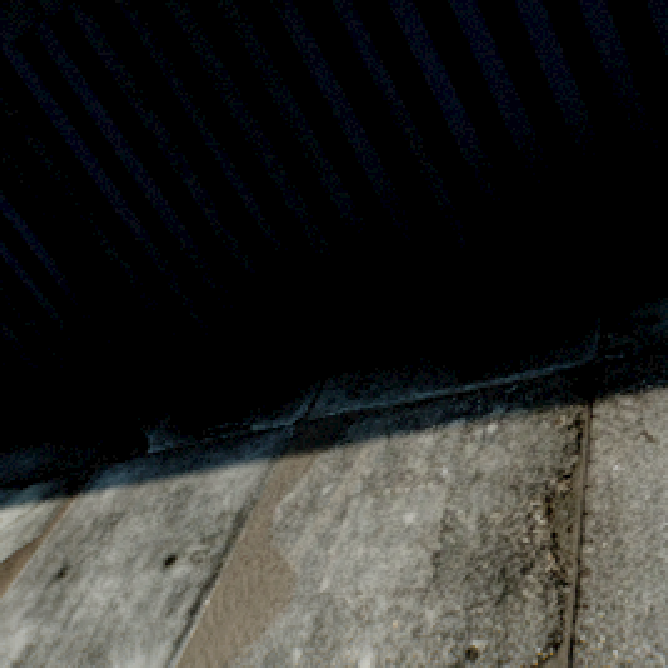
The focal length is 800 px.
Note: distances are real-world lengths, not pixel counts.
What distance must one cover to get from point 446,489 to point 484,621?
83cm

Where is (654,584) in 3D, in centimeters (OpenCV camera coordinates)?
(122, 93, 305)

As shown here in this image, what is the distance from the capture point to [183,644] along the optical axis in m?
4.20

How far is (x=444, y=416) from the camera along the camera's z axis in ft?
14.9

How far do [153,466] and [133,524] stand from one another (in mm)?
554

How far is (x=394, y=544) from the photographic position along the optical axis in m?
3.96

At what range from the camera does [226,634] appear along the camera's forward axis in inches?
161

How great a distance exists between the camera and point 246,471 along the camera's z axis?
5156 millimetres

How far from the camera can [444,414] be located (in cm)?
456

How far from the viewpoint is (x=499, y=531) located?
144 inches

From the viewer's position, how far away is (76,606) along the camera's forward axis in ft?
16.2

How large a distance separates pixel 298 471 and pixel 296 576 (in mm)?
813

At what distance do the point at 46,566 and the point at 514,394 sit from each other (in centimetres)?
325

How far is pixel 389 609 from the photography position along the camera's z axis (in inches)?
144

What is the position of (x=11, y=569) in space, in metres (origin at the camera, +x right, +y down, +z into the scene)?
(-2.12, 1.53, 5.71)

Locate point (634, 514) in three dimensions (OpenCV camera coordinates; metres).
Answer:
(1.26, 0.73, 3.34)

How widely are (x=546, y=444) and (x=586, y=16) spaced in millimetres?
2098
